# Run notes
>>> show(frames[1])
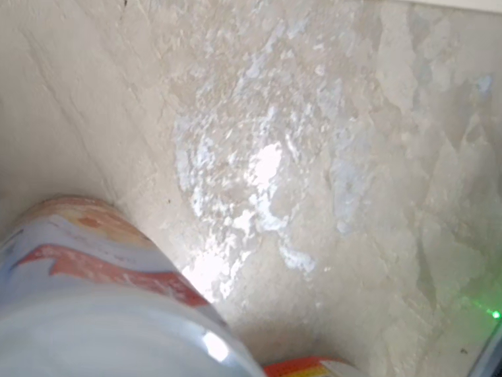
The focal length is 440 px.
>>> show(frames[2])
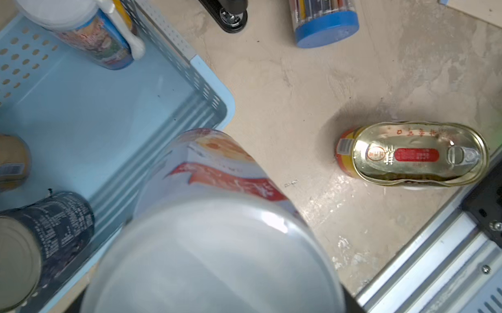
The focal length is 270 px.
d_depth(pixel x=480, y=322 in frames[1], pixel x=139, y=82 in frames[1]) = 3 inches
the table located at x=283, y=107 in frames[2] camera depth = 13 inches
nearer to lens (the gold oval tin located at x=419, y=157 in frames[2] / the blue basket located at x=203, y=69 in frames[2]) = the blue basket
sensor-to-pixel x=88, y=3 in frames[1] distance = 6 inches
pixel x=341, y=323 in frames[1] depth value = 9 inches
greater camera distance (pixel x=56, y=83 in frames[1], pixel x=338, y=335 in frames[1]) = pixel x=338, y=335 in frames[1]
